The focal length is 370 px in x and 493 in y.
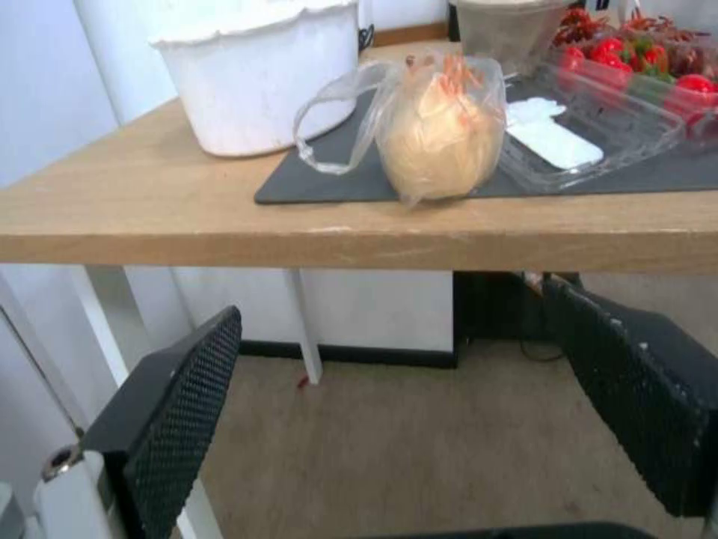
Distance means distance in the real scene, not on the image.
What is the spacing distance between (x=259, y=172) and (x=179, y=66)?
0.106 meters

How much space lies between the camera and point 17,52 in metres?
0.787

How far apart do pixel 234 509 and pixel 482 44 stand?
2.939 ft

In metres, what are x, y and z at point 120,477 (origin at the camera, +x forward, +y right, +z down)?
(0.069, -0.046, 0.029)

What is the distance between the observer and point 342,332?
1135 millimetres

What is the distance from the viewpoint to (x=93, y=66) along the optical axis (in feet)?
3.119

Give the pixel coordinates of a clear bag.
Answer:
(438, 136)

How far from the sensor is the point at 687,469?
0.068m

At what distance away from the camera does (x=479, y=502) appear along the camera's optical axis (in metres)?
0.807

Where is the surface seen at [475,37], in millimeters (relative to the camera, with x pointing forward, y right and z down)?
(395, 129, -195)

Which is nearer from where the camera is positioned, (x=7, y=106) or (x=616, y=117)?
(x=616, y=117)

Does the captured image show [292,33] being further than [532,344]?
No

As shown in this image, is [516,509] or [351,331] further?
[351,331]

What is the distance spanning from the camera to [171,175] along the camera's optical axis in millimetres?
378

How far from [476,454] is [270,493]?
51.3cm

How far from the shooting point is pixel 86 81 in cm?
93.5

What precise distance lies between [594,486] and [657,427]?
36.44 inches

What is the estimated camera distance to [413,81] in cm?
23.5
